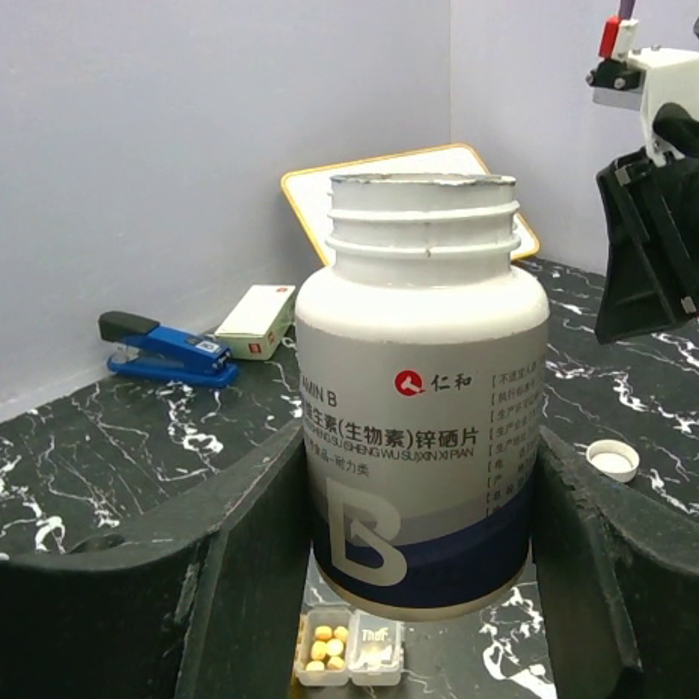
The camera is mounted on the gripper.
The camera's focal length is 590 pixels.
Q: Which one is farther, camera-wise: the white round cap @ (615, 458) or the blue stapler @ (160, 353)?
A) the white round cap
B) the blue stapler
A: B) the blue stapler
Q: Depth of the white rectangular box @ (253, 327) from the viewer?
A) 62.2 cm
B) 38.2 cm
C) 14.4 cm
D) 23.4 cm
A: A) 62.2 cm
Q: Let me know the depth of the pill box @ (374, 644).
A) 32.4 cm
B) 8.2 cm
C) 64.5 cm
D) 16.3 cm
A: A) 32.4 cm
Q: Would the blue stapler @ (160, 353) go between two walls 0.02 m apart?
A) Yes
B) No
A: B) No
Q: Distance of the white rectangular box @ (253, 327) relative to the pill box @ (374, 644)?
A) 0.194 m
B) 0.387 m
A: B) 0.387 m
